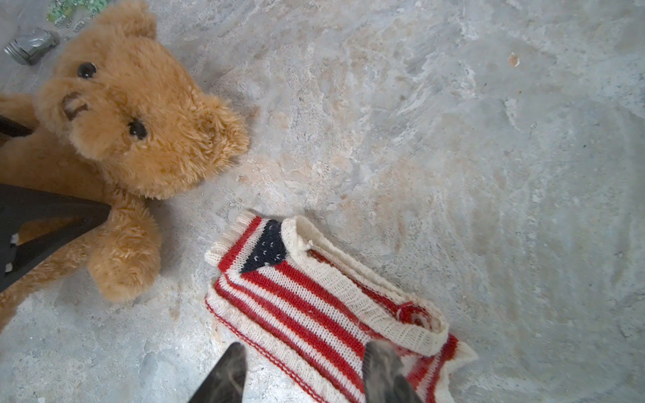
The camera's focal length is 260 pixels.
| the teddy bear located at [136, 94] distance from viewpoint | 17.5 centimetres |
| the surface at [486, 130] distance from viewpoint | 21.4 centimetres |
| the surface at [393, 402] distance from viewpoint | 6.8 centimetres |
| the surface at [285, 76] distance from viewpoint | 25.0 centimetres |
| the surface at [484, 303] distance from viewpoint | 18.7 centimetres |
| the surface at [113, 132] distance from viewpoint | 16.5 centimetres |
